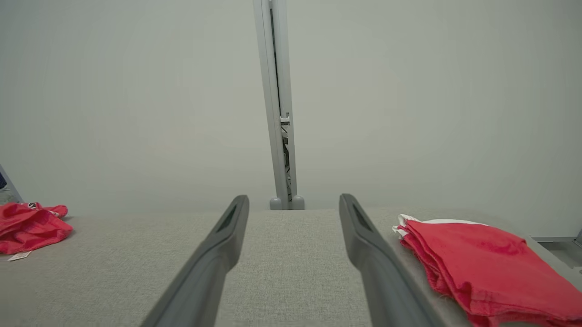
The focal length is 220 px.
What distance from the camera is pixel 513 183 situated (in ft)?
2.137

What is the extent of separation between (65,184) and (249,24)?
816 millimetres

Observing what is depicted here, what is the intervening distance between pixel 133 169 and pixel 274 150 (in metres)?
0.463

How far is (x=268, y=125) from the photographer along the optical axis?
2.065 ft

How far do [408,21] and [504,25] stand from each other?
225mm

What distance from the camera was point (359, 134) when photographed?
0.628 m

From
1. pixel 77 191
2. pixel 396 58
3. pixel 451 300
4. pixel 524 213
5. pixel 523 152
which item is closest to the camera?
pixel 451 300

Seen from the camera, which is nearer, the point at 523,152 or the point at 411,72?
the point at 411,72

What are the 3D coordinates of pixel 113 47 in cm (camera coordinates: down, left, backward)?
(-34.9, 46.2, -56.0)

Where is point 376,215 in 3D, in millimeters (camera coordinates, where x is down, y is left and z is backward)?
(60, -153, -402)

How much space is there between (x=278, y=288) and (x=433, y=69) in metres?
0.614

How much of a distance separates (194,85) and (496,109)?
2.619 feet

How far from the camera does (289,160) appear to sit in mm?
681

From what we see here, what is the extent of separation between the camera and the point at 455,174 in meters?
0.655

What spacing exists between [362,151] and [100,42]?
0.758m

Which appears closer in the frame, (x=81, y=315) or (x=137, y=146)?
(x=81, y=315)

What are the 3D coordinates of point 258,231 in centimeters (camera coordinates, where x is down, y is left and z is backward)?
(8.1, 5.4, -36.7)

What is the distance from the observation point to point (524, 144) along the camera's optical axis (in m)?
0.598

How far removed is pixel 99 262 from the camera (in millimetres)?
313

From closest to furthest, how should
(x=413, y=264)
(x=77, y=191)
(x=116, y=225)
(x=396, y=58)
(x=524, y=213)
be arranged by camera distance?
1. (x=413, y=264)
2. (x=116, y=225)
3. (x=396, y=58)
4. (x=524, y=213)
5. (x=77, y=191)

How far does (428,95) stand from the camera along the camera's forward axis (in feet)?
1.867

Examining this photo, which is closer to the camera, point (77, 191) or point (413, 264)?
point (413, 264)

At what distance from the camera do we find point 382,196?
70.7 cm
